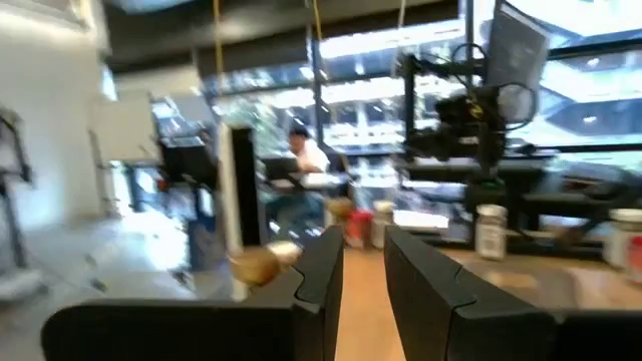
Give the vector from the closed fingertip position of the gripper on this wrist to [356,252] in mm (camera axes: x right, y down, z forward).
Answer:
(63, 135, 623)

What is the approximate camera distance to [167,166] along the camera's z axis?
8.431ft

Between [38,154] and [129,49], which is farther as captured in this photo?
[129,49]

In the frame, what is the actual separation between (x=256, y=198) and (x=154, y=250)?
247.1cm

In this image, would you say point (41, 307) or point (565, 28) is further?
point (565, 28)

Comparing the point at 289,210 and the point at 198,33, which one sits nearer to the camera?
the point at 289,210

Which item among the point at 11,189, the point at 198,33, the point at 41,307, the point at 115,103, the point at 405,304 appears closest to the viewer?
the point at 405,304

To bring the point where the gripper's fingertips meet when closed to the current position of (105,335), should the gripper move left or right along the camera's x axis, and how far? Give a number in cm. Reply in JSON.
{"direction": "left", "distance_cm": 3.4}

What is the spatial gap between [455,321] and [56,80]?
4705mm

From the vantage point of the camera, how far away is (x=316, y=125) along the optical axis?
11.254ft

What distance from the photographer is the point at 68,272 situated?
2.938 metres

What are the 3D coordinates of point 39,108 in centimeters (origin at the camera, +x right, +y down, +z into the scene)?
(-300.8, -79.5, 339.8)

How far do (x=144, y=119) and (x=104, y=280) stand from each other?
1543mm

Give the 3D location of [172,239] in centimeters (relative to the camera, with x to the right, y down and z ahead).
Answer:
(-177.2, 64.5, 377.0)

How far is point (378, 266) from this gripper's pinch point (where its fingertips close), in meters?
0.570

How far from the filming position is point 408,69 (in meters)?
1.261

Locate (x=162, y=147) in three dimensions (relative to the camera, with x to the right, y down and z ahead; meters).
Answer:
(-1.290, -0.287, 2.575)

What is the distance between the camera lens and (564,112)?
2.757 metres

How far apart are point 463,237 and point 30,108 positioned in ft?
14.220

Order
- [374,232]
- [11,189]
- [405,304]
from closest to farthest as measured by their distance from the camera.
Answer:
[405,304], [374,232], [11,189]

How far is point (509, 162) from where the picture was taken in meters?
1.056

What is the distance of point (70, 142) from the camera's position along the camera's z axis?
12.099ft

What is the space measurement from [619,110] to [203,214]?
141.61 inches

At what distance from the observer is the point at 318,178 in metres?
2.383

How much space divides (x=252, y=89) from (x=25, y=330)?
2715mm

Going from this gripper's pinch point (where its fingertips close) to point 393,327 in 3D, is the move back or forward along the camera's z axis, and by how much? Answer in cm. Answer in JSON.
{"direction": "forward", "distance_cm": 33.9}

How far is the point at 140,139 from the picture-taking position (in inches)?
128.50
